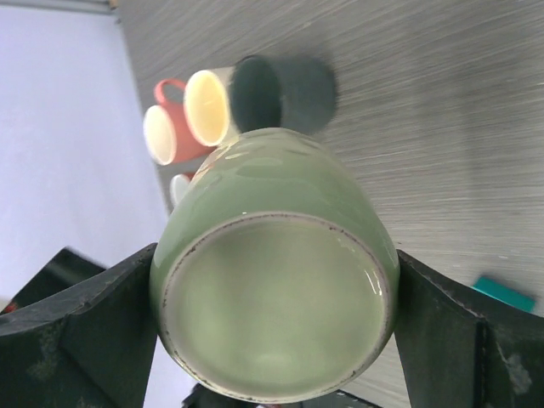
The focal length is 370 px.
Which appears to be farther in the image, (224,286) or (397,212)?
(397,212)

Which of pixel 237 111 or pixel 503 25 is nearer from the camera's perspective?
pixel 503 25

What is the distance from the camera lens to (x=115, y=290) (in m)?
0.10

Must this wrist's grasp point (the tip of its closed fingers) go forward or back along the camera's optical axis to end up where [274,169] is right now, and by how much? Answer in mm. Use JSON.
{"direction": "back", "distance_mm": 39}

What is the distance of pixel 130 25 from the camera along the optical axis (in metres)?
0.71

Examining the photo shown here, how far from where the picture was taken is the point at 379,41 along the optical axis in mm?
356

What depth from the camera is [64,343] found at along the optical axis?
0.241ft

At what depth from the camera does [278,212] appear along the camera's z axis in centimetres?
9.4

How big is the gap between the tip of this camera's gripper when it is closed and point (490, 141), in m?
0.25

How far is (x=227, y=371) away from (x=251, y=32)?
461mm

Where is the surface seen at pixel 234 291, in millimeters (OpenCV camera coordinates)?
(-11, 25, 104)

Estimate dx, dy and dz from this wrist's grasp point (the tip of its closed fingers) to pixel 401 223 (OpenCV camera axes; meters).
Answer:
(0.137, 0.002, 0.241)

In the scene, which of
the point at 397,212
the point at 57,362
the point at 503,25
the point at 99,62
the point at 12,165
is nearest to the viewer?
the point at 57,362

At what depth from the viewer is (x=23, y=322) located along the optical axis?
7.2cm

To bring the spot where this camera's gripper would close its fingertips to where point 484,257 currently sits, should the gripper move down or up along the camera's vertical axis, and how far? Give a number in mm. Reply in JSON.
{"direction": "down", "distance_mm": 30}

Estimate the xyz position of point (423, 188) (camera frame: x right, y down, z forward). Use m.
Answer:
(0.152, -0.016, 0.361)

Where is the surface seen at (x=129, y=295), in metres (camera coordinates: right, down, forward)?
(-0.040, 0.026, 0.104)

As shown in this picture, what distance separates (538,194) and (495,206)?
0.04m

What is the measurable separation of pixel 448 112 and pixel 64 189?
0.71 m

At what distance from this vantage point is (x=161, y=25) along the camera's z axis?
62.9cm

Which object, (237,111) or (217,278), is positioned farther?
(237,111)

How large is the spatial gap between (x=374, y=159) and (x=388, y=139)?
0.03 m

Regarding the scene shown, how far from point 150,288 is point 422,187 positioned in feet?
1.04

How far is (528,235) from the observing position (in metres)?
0.30

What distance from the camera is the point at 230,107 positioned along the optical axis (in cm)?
41.2

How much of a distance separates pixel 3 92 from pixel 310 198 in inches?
31.01

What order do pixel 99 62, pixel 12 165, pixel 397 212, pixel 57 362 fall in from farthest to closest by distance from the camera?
pixel 99 62 → pixel 12 165 → pixel 397 212 → pixel 57 362
